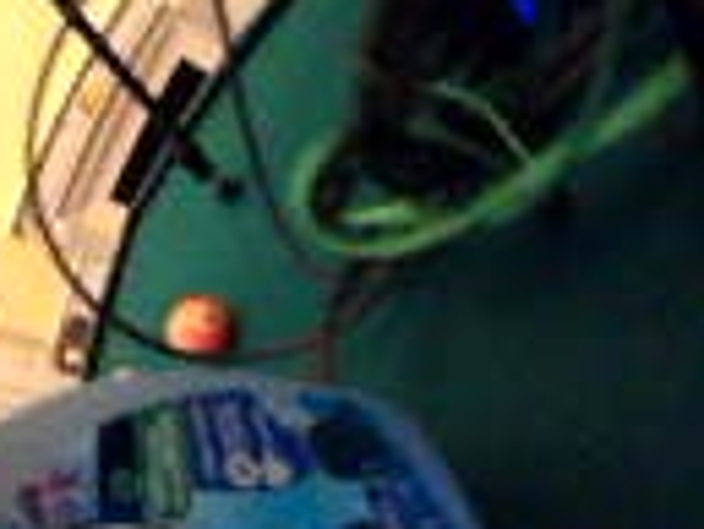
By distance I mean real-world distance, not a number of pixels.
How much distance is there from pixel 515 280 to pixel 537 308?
0.056 feet

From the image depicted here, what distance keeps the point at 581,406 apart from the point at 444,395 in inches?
2.49

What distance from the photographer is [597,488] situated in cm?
12.0

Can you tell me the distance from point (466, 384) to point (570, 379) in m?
0.047

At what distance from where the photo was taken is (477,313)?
185mm

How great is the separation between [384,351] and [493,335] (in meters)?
0.065

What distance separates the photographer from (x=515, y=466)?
146mm

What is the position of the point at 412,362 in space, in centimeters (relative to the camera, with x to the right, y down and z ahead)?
(3.1, 4.9, 20.4)

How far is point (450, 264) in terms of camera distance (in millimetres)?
208

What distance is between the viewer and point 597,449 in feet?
0.412

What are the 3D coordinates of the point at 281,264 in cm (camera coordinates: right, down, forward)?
(-5.8, 0.0, 33.8)

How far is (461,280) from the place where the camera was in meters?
0.199

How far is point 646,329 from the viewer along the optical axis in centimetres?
12.7

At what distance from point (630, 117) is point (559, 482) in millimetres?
126

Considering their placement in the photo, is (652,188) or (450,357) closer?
(652,188)

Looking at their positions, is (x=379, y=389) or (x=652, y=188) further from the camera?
(x=379, y=389)

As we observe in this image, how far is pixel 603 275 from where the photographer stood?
0.481 feet

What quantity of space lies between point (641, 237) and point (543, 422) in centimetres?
7.8

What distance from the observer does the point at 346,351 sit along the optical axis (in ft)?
0.793

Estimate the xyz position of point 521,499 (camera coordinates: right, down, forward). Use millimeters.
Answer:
(66, 88, 139)
